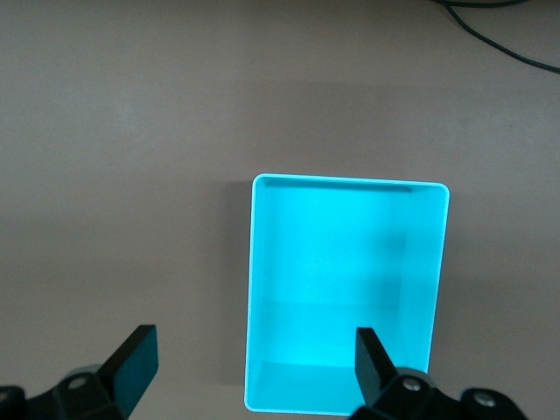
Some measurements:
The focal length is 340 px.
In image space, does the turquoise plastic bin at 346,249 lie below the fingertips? no
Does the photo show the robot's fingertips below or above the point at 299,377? above
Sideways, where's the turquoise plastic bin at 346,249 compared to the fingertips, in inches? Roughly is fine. 4 right
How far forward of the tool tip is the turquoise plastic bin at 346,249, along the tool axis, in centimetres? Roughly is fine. 35
